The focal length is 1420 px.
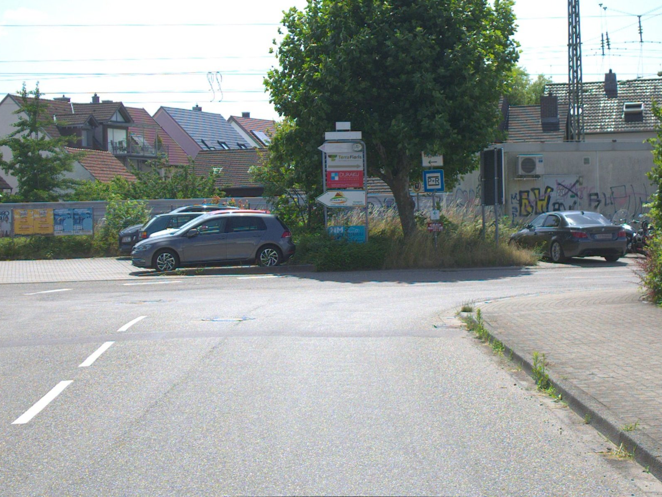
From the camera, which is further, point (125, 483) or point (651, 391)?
point (651, 391)

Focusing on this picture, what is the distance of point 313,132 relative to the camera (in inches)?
1560

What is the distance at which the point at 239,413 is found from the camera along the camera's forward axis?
1106 centimetres

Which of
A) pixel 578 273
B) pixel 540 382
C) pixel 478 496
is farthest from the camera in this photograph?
pixel 578 273

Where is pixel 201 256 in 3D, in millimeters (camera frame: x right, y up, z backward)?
(-3293, -211, -36030)

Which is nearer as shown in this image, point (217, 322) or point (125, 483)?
point (125, 483)

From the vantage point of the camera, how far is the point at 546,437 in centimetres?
984

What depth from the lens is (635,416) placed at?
9.94 metres

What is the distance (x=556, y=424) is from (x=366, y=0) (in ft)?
93.4

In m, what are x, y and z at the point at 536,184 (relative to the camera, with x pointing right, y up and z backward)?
(6.61, 2.06, -45.57)

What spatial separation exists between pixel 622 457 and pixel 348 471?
1.85 m

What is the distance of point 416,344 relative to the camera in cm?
1701

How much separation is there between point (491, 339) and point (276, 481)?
9.77 m

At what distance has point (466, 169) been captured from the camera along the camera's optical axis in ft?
135

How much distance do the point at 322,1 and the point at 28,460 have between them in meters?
31.6

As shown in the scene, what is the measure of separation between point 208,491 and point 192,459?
3.73ft

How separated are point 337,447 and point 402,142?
30630mm

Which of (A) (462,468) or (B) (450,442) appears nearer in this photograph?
(A) (462,468)

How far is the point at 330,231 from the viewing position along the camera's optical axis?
42.5 meters

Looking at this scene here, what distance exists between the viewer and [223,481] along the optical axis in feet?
26.6

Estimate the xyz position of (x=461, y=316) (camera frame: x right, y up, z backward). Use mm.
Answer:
(2033, -1049, -21975)

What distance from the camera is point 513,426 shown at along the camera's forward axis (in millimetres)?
10355

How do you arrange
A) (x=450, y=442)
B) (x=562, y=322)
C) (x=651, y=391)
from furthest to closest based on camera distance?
(x=562, y=322)
(x=651, y=391)
(x=450, y=442)
